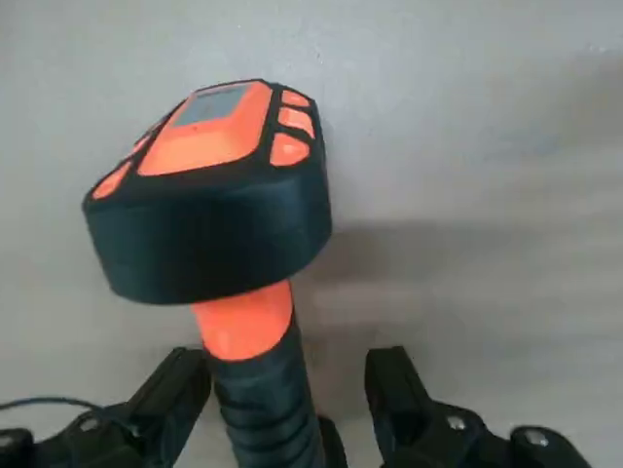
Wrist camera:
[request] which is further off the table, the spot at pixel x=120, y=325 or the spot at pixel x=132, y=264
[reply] The spot at pixel x=132, y=264.
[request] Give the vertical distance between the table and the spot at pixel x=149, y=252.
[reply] 9.1 cm.
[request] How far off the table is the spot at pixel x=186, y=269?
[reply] 9.1 cm.
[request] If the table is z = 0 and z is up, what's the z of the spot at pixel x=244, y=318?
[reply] 7.6 cm.
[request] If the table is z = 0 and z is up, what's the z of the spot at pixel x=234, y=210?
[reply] 9.1 cm.
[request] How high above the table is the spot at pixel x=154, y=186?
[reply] 8.7 cm.
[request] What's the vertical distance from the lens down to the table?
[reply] 18.1 cm.
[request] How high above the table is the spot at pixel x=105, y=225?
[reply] 9.0 cm.
